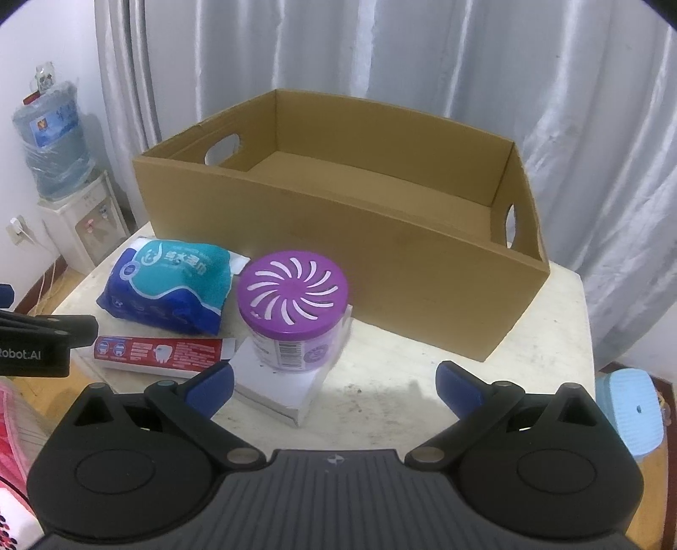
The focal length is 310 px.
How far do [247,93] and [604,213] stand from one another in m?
0.805

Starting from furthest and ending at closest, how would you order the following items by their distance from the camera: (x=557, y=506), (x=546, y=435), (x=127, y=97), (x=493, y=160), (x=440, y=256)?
1. (x=127, y=97)
2. (x=493, y=160)
3. (x=440, y=256)
4. (x=546, y=435)
5. (x=557, y=506)

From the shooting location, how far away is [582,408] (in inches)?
2.52

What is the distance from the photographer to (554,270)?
1.202 feet

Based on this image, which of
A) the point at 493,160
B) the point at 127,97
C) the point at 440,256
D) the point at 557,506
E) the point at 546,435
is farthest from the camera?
the point at 127,97

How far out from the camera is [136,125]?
0.615 metres

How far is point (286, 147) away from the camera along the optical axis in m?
0.489

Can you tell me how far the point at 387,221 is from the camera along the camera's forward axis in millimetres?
201

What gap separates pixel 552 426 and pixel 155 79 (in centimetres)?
85.6

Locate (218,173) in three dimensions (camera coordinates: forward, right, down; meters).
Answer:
(0.228, -0.103, -0.091)

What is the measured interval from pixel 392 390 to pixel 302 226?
0.488 ft

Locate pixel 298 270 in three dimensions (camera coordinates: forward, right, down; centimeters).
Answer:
(21.1, -3.1, -0.9)

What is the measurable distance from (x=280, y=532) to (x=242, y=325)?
0.820 feet

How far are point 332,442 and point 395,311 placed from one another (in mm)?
120

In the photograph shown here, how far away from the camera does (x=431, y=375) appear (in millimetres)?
253

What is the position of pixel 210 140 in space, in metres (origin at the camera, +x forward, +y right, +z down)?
(0.357, -0.181, -0.195)

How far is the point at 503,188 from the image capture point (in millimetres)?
376

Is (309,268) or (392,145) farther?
(392,145)

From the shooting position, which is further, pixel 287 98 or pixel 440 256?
pixel 287 98

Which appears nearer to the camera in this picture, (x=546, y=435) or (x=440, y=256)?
(x=546, y=435)

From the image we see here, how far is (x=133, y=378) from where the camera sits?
0.726 feet

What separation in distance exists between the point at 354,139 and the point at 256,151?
160 mm

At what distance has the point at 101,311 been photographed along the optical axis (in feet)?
0.848
